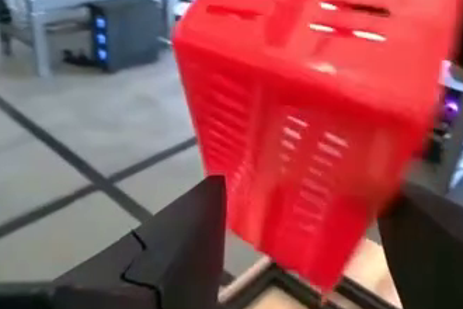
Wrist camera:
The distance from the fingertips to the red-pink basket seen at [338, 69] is 4.0 cm.
